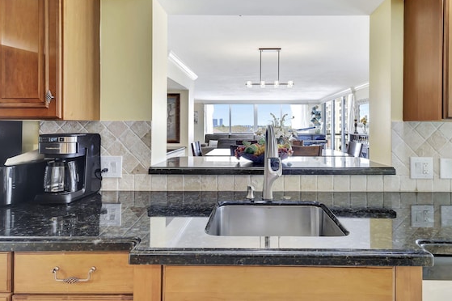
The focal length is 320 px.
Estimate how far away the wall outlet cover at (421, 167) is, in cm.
176.5
